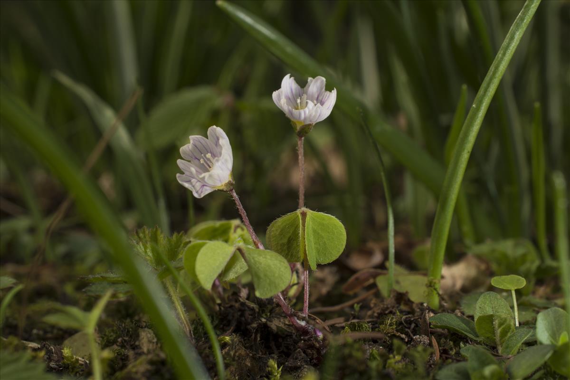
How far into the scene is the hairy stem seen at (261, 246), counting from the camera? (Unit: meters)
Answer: 0.195 m
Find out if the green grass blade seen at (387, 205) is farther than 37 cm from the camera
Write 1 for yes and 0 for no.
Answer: 0
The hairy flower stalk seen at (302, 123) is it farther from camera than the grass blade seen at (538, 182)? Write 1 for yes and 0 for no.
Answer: 0
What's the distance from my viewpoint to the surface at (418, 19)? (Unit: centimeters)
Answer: 25.9 cm
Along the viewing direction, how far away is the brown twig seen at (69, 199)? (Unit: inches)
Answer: 8.1 in
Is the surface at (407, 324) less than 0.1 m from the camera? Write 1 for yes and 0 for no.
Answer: 0
